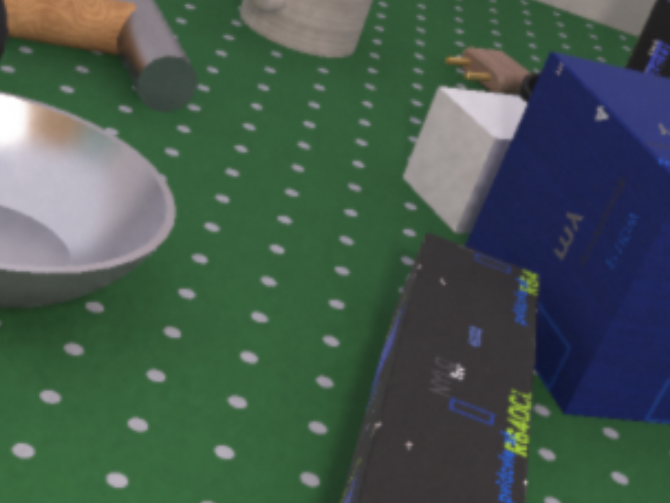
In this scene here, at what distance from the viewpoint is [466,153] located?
21.18 inches

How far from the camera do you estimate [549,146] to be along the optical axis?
1.547 ft

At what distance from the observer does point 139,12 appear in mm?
573

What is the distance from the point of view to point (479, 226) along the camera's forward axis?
0.511 metres

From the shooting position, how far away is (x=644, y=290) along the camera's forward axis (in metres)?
0.418

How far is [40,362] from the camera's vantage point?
14.53 inches

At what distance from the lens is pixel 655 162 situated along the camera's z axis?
0.412m

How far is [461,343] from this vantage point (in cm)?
38.8

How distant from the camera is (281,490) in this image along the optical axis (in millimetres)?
354
